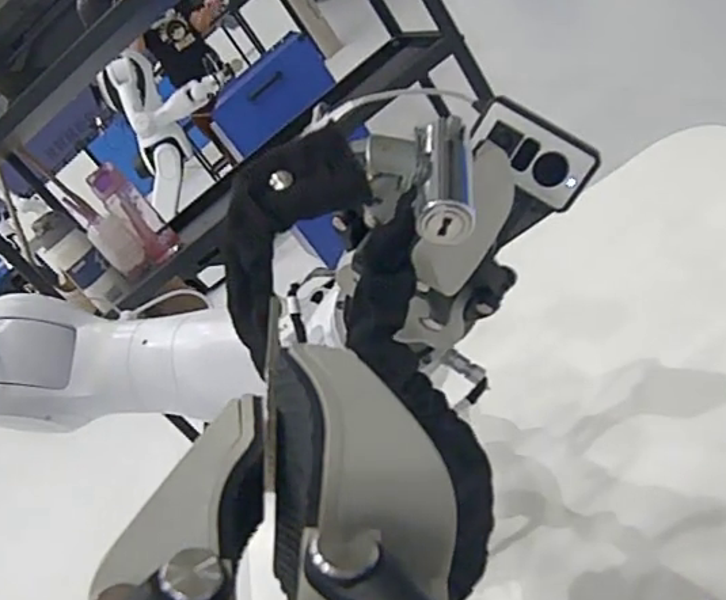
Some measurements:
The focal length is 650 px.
### Which is closer to where the photo was taken from, the spot at 31,348 or the spot at 713,79?
The spot at 31,348 is nearer.

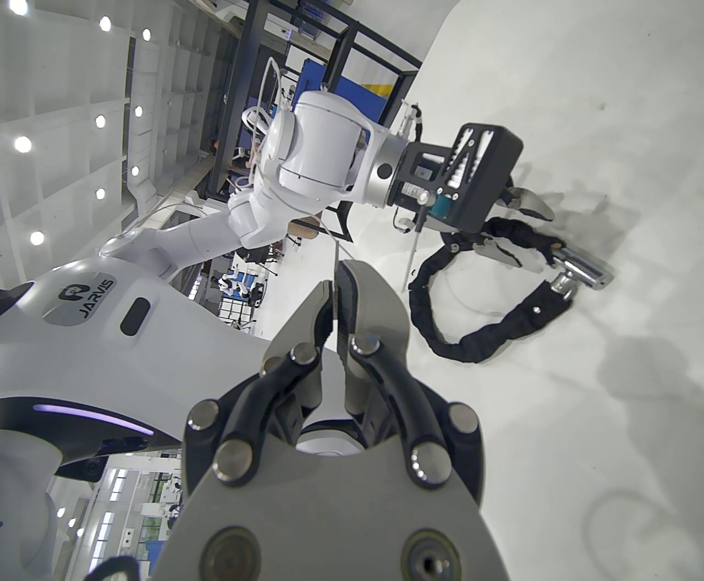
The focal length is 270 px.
### Which is closer to where the photo was taken from, the spot at 233,348 or the spot at 483,277?
The spot at 483,277 is nearer.

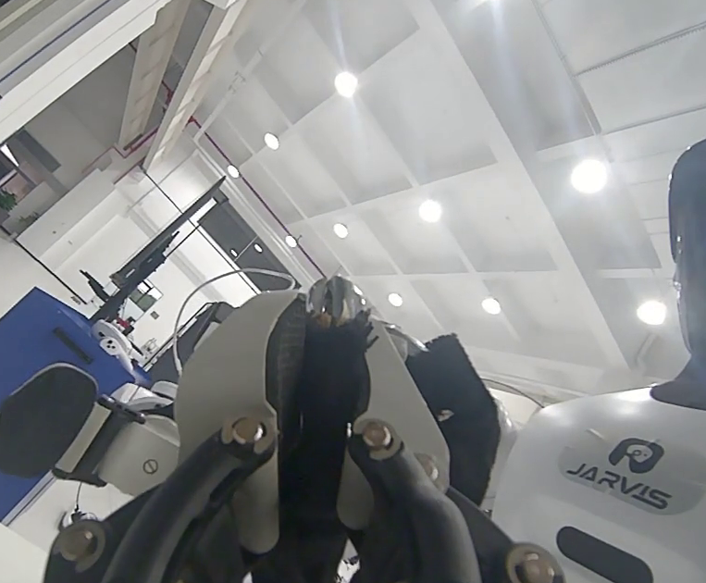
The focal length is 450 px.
### Which is closer to where the photo was taken from, the spot at 602,216 or the spot at 448,174?
The spot at 602,216 is nearer.

